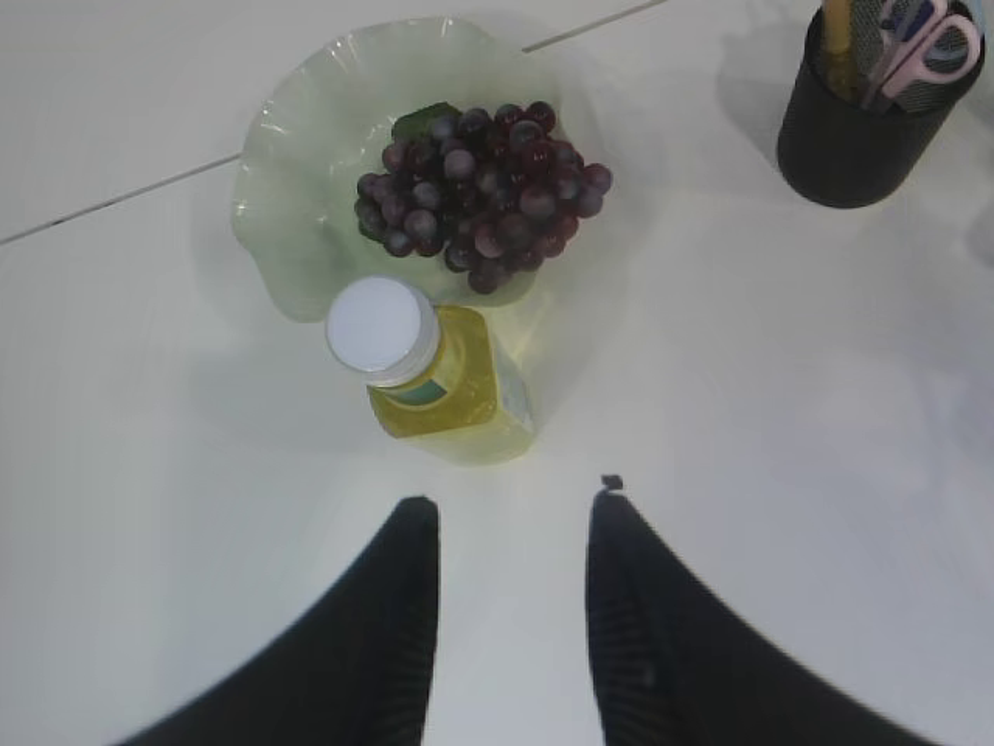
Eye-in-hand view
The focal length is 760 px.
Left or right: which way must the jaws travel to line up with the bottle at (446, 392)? left
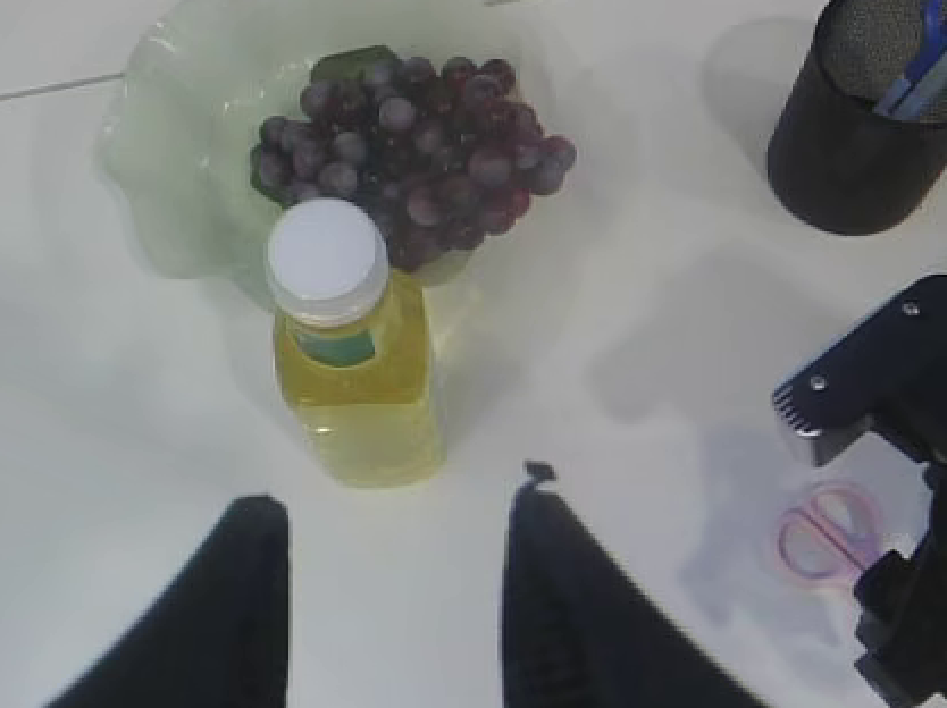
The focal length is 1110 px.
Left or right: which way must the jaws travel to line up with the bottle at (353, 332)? left
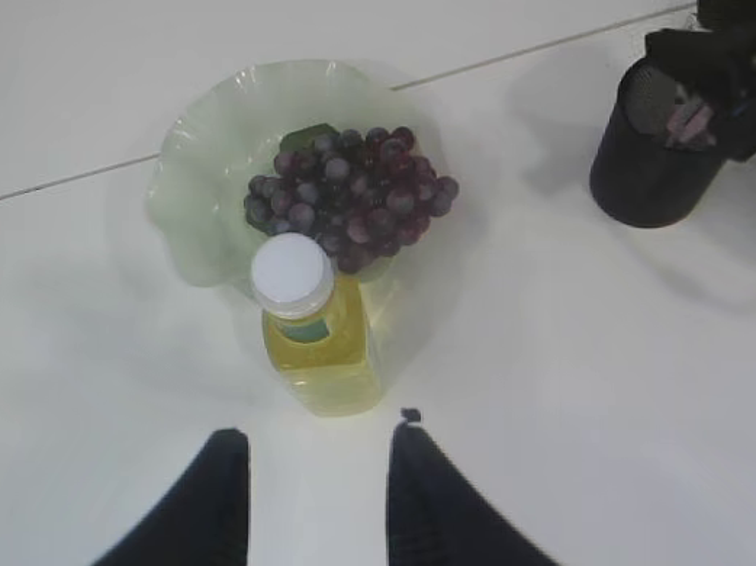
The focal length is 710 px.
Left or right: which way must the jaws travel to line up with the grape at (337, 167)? right
